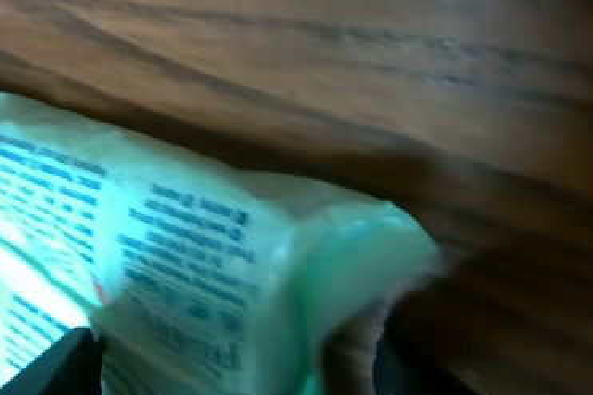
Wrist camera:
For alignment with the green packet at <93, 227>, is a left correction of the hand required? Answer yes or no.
yes
